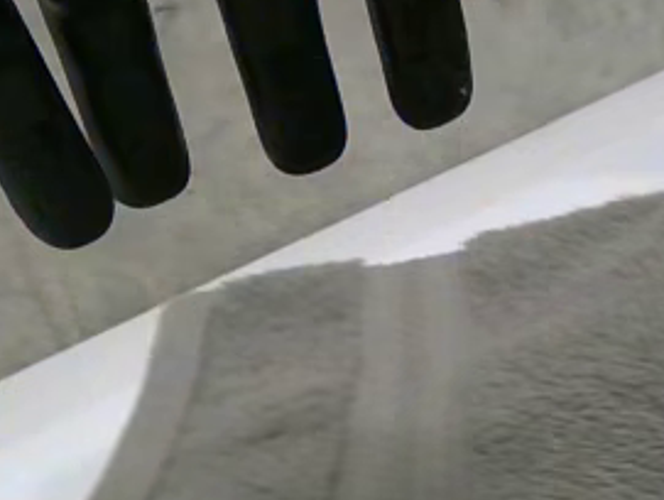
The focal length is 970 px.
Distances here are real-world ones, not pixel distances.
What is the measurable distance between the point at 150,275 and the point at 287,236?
0.100m

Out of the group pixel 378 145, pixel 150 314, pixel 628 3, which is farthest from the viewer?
pixel 628 3

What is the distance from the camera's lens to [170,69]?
2.049ft

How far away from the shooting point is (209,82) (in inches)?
25.12

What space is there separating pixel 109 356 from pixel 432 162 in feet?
1.003

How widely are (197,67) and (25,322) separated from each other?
19.4 centimetres

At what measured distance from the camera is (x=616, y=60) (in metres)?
0.826

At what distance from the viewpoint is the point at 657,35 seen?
0.853 m

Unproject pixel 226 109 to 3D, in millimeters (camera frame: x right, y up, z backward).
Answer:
(-68, 91, -643)

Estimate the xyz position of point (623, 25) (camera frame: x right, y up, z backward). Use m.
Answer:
(0.252, 0.193, -0.831)

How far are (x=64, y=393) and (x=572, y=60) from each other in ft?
1.687

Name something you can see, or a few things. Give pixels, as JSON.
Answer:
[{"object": "towel", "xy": [407, 486]}]

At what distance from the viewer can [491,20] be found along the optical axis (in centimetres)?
75.7

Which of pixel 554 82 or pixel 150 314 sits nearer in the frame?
pixel 150 314

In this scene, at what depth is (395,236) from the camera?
0.578m

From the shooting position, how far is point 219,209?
64.0 cm

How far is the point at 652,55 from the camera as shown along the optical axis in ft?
2.784
